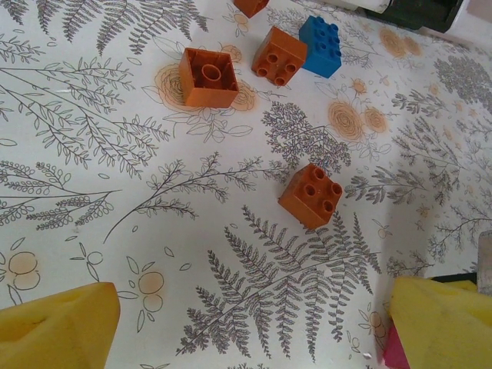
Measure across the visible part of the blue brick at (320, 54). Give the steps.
Actual size ≈ 5.2 cm
Edge pixels: (317, 17), (323, 76)
Size in the image = √((323 - 317)² + (76 - 17)²) = 59 px
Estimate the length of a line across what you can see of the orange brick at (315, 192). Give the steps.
Actual size ≈ 3.6 cm
Edge pixels: (295, 216), (328, 178)
Size in the image = √((328 - 295)² + (216 - 178)²) = 50 px
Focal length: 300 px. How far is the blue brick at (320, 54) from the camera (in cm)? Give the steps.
Distance from the camera = focal length · actual size / size in the image = 300 · 5.2 / 59 = 26.4 cm
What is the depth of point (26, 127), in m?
0.16
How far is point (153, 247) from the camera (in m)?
0.16
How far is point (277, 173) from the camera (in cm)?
21.6
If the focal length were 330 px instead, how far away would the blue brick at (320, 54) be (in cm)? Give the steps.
Distance from the camera = focal length · actual size / size in the image = 330 · 5.2 / 59 = 29.1 cm
